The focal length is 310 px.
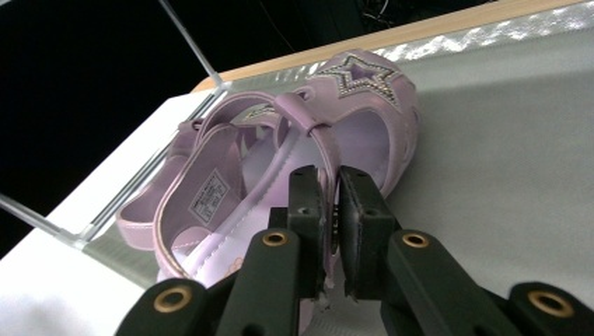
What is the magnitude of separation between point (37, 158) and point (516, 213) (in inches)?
43.87

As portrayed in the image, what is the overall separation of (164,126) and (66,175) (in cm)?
70.1

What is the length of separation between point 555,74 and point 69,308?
380 mm

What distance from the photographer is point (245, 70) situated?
1.483ft

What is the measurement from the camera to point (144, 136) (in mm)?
454

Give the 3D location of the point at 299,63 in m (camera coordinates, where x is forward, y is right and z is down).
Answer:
(0.350, 0.003, -0.120)

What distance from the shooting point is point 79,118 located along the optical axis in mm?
924

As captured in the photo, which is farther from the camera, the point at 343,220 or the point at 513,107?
the point at 513,107

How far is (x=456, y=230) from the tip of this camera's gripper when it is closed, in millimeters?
73

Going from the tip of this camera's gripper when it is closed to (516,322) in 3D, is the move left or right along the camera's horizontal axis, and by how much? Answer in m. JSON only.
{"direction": "right", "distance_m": 0.029}

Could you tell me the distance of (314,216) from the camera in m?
0.075

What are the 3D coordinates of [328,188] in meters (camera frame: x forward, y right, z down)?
(0.096, 0.010, 0.006)

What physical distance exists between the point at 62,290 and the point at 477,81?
1.232 ft

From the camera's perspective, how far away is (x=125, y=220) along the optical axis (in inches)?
6.08

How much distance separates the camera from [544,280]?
111 millimetres

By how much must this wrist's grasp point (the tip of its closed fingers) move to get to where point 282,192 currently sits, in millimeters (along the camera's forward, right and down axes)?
(37, -16, 6)

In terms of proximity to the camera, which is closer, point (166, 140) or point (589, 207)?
point (589, 207)

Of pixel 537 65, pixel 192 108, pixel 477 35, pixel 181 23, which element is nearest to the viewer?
pixel 537 65

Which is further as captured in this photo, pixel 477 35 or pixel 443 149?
pixel 477 35

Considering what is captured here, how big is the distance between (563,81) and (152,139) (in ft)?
1.442

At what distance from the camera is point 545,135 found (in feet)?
0.490

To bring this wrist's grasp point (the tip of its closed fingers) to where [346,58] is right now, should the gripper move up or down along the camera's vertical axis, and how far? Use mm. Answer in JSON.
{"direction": "up", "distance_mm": 67}

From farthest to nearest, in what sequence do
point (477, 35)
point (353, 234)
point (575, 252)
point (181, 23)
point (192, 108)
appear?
point (192, 108) → point (181, 23) → point (477, 35) → point (575, 252) → point (353, 234)

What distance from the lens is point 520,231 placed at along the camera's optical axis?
0.126 metres

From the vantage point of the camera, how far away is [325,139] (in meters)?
0.100

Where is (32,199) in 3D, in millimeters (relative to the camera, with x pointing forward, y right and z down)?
(867, -756, 91)
